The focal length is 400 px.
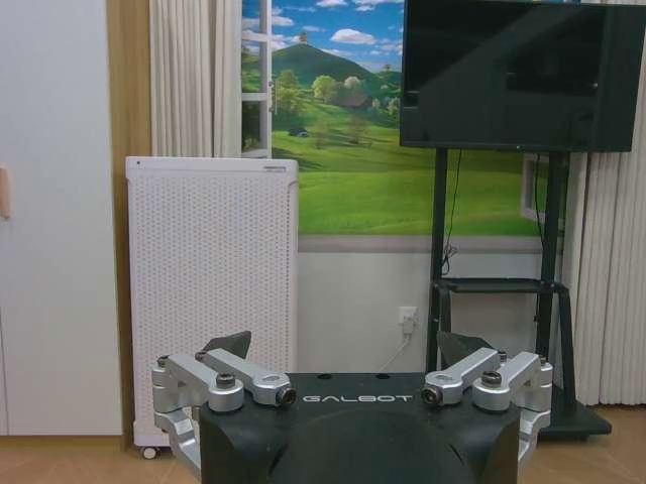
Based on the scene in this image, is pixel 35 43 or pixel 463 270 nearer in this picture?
pixel 35 43

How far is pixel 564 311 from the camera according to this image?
166.1cm

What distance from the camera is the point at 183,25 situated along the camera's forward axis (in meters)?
1.596

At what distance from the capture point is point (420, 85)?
1524 millimetres

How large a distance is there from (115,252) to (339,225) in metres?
0.940

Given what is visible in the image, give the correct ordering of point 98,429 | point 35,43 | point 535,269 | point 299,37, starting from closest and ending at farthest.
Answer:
point 35,43
point 98,429
point 299,37
point 535,269

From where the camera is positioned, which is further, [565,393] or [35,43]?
[565,393]

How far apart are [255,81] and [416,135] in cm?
76.7

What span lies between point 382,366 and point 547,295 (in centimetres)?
82.7

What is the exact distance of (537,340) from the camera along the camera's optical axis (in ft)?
6.019

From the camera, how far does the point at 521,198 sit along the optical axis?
6.087 ft

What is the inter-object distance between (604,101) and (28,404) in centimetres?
245.5

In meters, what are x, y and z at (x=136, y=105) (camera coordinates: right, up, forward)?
(-0.713, 0.546, 1.496)

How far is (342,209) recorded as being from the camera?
1.845 m

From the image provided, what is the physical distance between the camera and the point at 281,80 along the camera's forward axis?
1.773 meters

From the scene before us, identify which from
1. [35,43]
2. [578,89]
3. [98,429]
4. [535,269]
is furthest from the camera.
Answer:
[535,269]

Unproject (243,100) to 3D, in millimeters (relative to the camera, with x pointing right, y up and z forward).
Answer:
(-365, 669, 1779)

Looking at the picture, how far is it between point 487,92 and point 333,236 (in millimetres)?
873

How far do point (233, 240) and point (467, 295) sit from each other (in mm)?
1175

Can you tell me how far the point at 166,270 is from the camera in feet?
4.361

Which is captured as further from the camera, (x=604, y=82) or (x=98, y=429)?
(x=604, y=82)

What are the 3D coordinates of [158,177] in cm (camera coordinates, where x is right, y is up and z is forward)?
(-54.2, 23.3, 129.3)

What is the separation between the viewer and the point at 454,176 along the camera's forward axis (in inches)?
72.39
